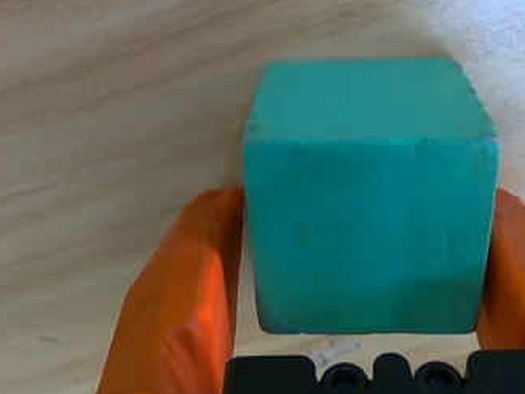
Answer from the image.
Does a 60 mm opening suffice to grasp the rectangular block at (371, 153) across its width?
Yes.
